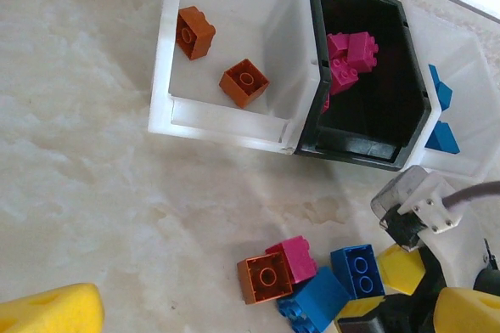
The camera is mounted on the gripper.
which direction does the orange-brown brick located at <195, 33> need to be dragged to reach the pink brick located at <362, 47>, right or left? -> right
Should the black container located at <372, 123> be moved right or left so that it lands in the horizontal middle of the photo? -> left
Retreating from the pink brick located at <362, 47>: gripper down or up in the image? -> down
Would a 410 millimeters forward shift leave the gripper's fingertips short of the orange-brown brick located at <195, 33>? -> no
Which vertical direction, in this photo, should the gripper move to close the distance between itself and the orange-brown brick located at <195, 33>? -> up
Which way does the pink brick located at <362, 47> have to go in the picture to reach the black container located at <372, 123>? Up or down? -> down
